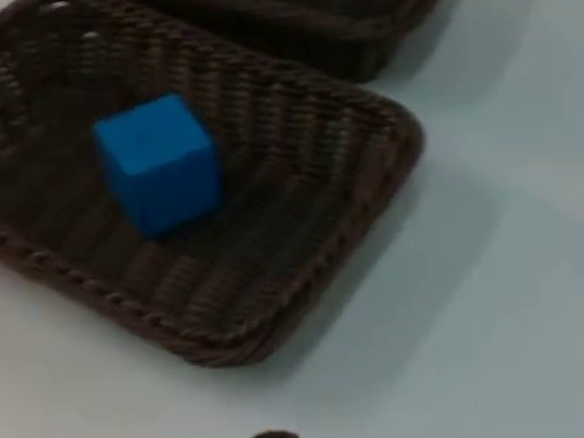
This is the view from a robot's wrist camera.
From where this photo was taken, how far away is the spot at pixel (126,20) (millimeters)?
564 mm or so.

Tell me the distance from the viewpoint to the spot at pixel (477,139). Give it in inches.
The camera is 22.0 in from the spot at pixel (477,139).

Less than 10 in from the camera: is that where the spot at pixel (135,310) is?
no

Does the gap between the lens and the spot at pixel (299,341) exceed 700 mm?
no

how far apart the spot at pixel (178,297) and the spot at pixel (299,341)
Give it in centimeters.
The distance is about 6.9 cm.

